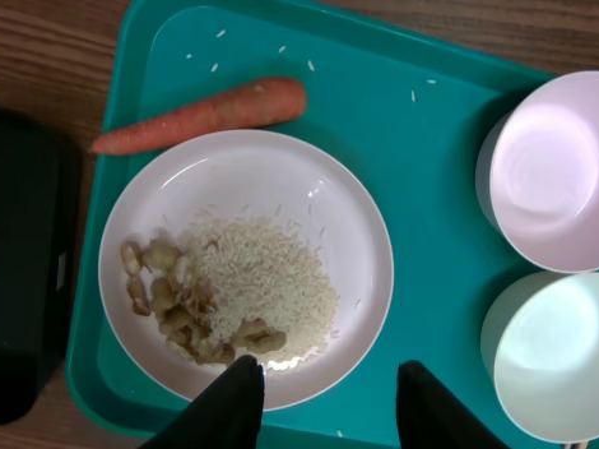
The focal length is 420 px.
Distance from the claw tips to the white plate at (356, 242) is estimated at 0.186 meters.
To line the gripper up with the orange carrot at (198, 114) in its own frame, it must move 0.028 meters up.
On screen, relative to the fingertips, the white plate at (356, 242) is higher.
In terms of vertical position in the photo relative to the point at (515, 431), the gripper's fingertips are further up.
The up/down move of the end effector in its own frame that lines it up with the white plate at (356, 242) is 0.057 meters down.
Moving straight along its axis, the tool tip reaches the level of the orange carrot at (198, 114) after 0.171 meters.
